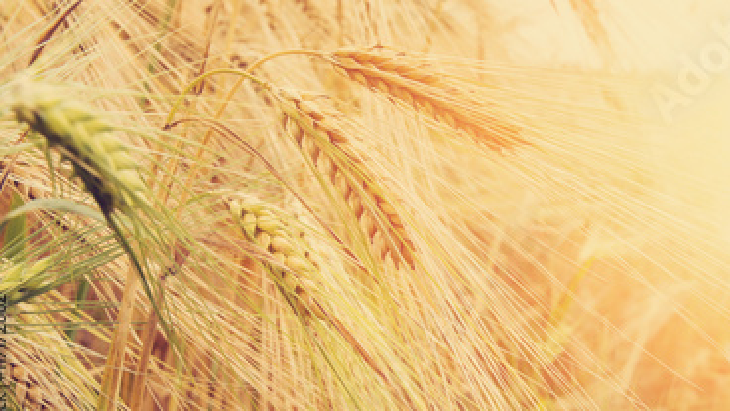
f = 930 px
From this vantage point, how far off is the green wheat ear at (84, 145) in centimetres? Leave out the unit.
35.0

